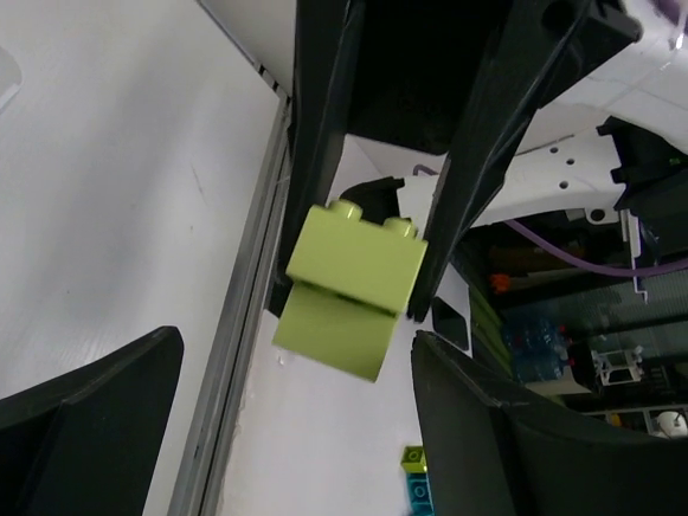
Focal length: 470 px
the yellow-green lego at (352,269), width
Round it. Answer: 3 cm.
